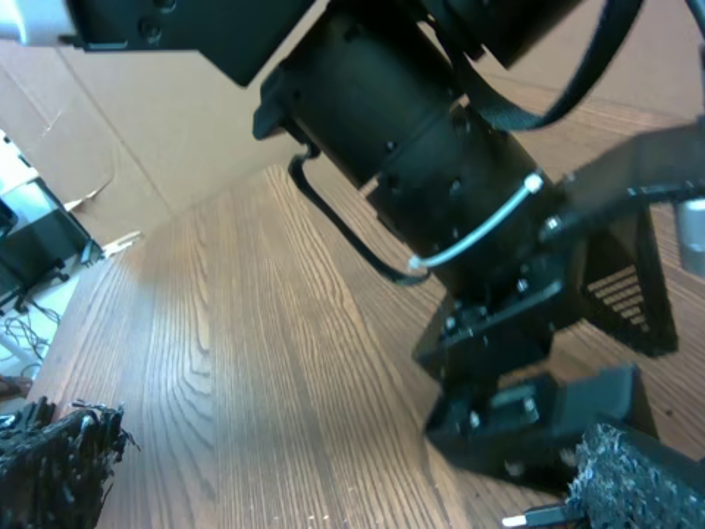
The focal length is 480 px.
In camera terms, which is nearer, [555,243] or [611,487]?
[611,487]

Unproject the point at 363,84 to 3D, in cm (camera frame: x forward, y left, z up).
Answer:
(15.5, -0.4, 5.9)

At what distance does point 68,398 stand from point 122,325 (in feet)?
0.384

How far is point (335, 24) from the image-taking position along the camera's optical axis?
152 mm

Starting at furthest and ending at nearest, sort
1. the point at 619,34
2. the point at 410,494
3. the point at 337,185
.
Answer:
the point at 337,185, the point at 410,494, the point at 619,34

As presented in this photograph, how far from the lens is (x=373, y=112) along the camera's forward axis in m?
0.157

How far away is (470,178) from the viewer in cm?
15.8

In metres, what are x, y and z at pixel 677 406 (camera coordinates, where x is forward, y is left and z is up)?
(0.269, -0.185, -0.081)

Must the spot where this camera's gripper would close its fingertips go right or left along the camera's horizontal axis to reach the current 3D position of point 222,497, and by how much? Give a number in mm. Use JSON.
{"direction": "left", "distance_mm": 96}

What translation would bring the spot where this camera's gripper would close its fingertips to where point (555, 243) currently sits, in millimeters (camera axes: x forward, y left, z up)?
(59, -66, 41)

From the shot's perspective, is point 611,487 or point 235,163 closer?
point 611,487

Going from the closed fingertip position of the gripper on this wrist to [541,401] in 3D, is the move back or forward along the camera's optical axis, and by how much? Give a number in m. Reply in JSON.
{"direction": "forward", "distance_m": 0.047}

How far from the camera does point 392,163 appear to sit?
0.529 feet

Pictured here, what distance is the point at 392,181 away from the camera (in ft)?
0.543

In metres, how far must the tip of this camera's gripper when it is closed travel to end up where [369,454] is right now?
0.254

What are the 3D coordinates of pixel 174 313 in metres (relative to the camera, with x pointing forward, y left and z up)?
(0.607, 0.228, -0.063)

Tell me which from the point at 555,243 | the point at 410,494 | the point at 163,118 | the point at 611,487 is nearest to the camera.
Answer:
the point at 611,487

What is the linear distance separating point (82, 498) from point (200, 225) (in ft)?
2.514

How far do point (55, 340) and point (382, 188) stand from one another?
715 mm

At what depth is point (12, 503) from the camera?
6.7 centimetres

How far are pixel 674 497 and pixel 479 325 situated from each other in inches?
3.47

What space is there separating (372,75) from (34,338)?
9.959 ft

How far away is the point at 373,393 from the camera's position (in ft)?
1.214

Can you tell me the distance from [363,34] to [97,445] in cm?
13.5

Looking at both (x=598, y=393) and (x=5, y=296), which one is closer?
(x=598, y=393)

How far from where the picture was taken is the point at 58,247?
3.419 metres

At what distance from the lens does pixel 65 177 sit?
0.838 meters
